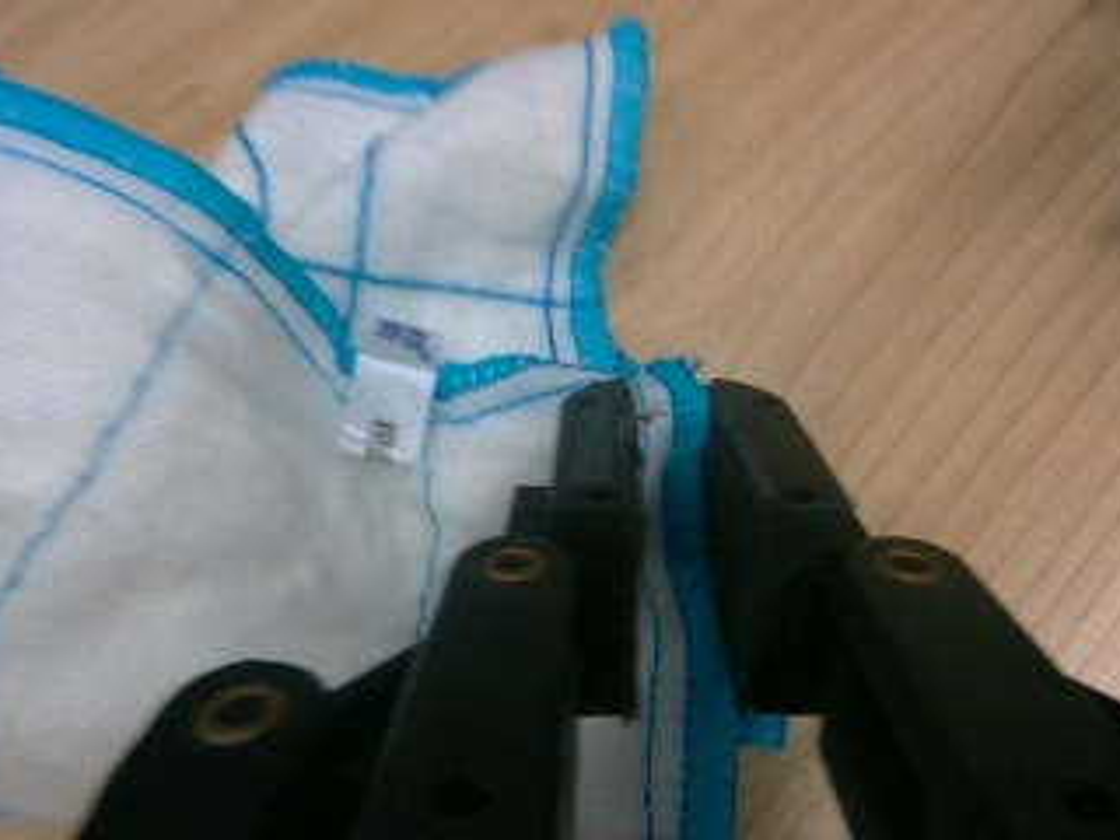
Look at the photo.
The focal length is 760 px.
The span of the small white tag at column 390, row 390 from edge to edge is 0.014 meters.
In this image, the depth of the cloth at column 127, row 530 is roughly 0.098 meters.
